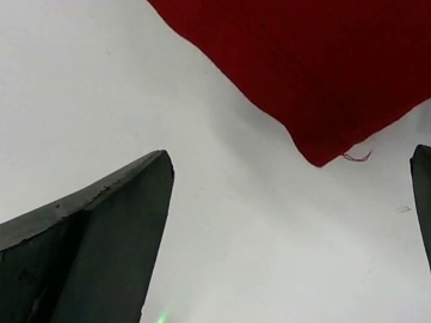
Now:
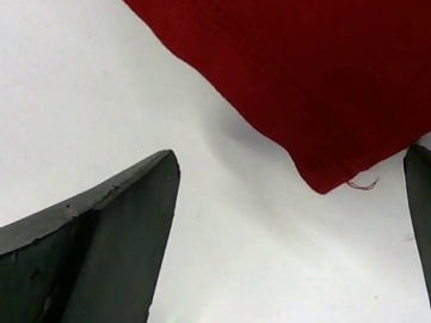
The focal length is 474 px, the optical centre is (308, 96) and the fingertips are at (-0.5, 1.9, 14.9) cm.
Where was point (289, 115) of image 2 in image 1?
[287, 88]
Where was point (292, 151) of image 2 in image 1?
[289, 125]
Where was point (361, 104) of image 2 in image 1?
[356, 76]
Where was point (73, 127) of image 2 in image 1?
[75, 109]
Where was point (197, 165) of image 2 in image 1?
[196, 144]
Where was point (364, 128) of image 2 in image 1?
[359, 100]
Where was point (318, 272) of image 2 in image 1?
[315, 247]
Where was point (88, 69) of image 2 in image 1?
[91, 51]
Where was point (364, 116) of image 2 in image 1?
[359, 88]
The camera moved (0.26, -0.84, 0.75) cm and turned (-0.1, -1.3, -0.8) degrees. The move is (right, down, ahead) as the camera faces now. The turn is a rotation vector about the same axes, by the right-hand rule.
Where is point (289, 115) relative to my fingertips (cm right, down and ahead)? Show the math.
Match in image 1: (287, 88)
Lens distortion: small
With the camera's turn undone = (287, 88) rotated by (0.1, 1.3, 0.8) degrees = (298, 87)
Parallax in y = 87 - 115 = -28 px
Pixels from centre = 87 - 96 = -9 px
Depth = (focal length * move down - pixels from centre * move ahead) / parallax = (474 * (-0.84) - (-9) * 0.75) / (-28) = (-398.16 - (-6.75)) / (-28) = -391.41 / (-28) = 14.0 cm
Right of the camera = (x - centre x) * depth / focal length = (289 - 308) * 14.0 / 474 = -0.6 cm
Down from the camera = (y - centre y) * depth / focal length = (115 - 96) * 14.0 / 474 = 0.6 cm
From the fingertips = (right, down, depth) - fingertips = (-0.6, 0.6, 14.0) - (-0.5, 1.9, 14.9) = (-0.1, -1.3, -0.9) cm
Between the fingers? maybe
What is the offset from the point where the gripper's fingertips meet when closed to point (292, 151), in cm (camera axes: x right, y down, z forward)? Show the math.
Match in image 1: (289, 125)
Lens distortion: small
With the camera's turn undone = (289, 125) rotated by (0.1, 1.3, 0.8) degrees = (299, 124)
Parallax in y = 124 - 151 = -27 px
Pixels from centre = 124 - 96 = 28 px
Depth = (focal length * move down - pixels from centre * move ahead) / parallax = (474 * (-0.84) - 28 * 0.75) / (-27) = (-398.16 - 21) / (-27) = -419.16 / (-27) = 15.5 cm
Right of the camera = (x - centre x) * depth / focal length = (292 - 308) * 15.5 / 474 = -0.5 cm
Down from the camera = (y - centre y) * depth / focal length = (151 - 96) * 15.5 / 474 = 1.8 cm
From the fingertips = (right, down, depth) - fingertips = (-0.5, 1.8, 15.5) - (-0.5, 1.9, 14.9) = (0.0, -0.1, 0.6) cm
Between the fingers? yes
